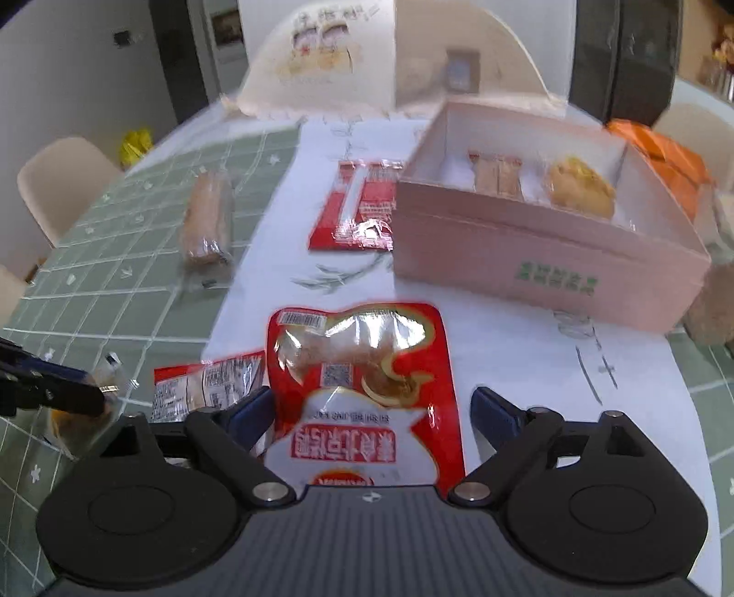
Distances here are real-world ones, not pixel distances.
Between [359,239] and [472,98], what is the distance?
1.453 ft

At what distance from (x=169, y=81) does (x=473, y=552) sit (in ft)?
11.653

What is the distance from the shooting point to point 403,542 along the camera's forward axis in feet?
0.145

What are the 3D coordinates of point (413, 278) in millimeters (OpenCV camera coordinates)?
(26, -21, 213)

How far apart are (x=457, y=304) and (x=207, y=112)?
2.713 ft

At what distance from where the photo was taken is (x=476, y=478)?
0.061 meters

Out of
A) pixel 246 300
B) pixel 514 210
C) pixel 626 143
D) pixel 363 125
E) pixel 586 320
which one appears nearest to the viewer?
pixel 514 210

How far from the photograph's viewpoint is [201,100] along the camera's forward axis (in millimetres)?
2799

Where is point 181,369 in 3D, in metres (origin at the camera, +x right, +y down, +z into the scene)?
(-0.111, 0.034, 0.175)

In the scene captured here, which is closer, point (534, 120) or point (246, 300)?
point (246, 300)

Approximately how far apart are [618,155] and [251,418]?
378 mm

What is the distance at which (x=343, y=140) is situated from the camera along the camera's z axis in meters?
0.370

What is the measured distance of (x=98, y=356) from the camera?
0.622 ft

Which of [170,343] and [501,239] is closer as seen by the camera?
[501,239]

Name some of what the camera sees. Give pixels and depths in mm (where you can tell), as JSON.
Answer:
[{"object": "large red pouch", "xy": [362, 367]}, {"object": "orange bag", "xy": [661, 160]}, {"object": "chair", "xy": [60, 183]}, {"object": "yellow snack", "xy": [580, 185], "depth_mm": 226}, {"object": "small red-and-clear packet", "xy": [206, 385]}, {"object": "cream food cover", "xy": [390, 60], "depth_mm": 418}]

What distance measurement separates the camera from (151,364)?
18.3 centimetres

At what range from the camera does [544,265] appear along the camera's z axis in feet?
0.561

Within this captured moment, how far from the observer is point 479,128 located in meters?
0.291
